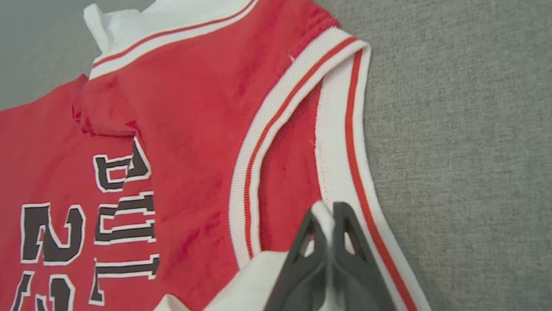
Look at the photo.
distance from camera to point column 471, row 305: 9.5 cm
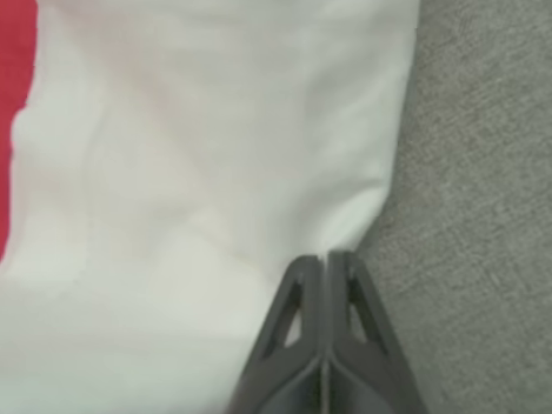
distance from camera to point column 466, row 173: 10.6 cm
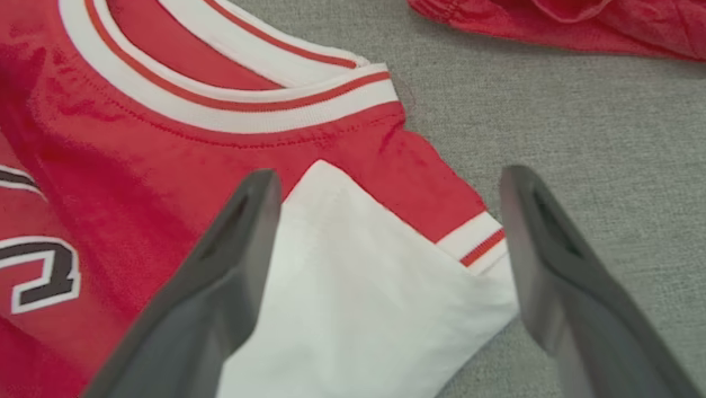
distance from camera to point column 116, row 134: 19.0 cm
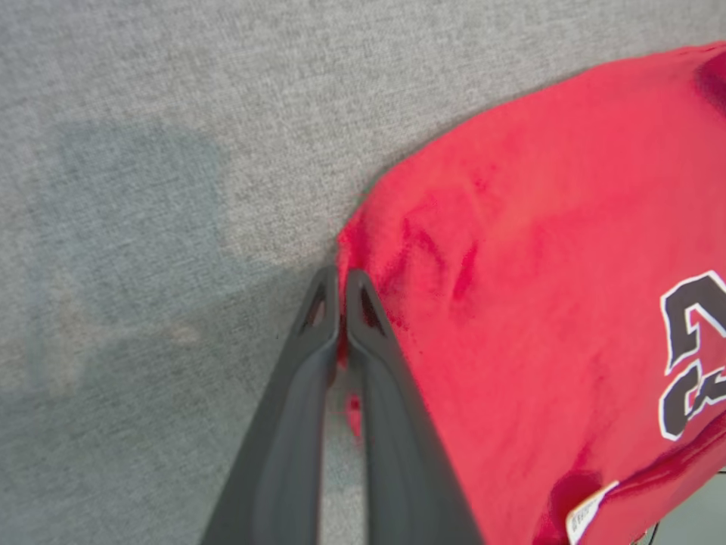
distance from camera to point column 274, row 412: 6.4 cm
